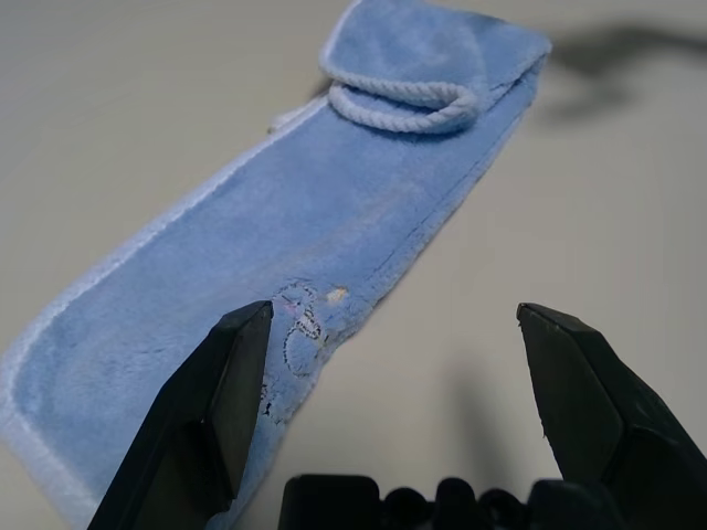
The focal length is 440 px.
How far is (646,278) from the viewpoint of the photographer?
18.2cm

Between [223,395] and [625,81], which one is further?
[625,81]

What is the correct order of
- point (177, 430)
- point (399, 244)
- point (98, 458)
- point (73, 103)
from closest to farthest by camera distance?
point (177, 430) → point (98, 458) → point (399, 244) → point (73, 103)

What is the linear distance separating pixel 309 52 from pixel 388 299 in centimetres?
19.5

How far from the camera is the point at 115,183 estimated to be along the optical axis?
0.214m

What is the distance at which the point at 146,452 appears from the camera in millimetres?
65

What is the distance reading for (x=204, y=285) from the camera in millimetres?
158

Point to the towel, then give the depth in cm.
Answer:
(320, 221), 17.5 cm

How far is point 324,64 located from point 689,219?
191 millimetres

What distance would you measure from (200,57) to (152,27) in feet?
0.210

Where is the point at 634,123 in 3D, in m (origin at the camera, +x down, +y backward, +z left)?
(-0.084, -0.245, -0.160)

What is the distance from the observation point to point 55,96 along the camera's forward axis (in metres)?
0.262

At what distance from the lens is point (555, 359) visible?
0.329 feet

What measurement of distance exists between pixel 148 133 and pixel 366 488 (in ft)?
0.768

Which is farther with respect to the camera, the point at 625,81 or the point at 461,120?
the point at 625,81

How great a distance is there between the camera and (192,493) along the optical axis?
0.074 metres

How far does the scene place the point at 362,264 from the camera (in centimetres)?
15.4

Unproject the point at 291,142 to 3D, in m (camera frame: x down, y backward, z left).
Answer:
(-0.060, -0.204, 0.029)
